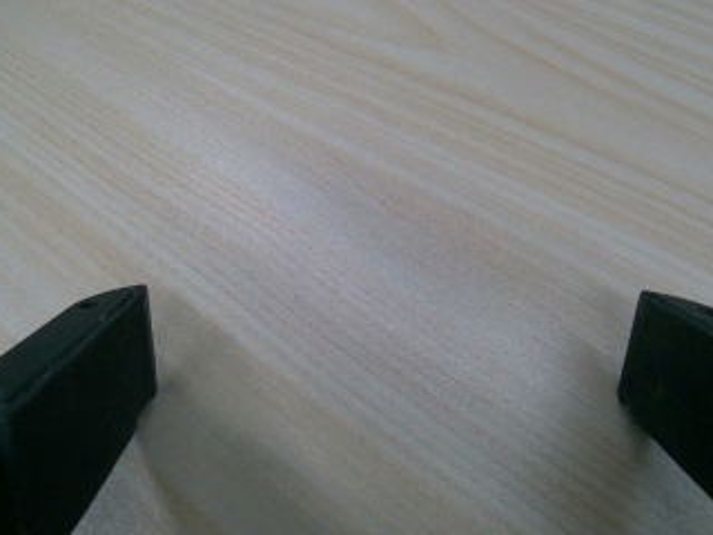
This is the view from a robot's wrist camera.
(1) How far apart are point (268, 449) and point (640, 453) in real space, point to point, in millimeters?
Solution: around 71 millimeters
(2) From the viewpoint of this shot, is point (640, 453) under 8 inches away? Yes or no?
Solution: yes
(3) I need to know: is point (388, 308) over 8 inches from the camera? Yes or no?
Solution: no
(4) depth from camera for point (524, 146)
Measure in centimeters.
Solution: around 12.8 centimeters
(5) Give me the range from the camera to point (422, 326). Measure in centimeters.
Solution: around 10.4 centimeters
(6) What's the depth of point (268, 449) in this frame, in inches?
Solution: around 3.6 inches
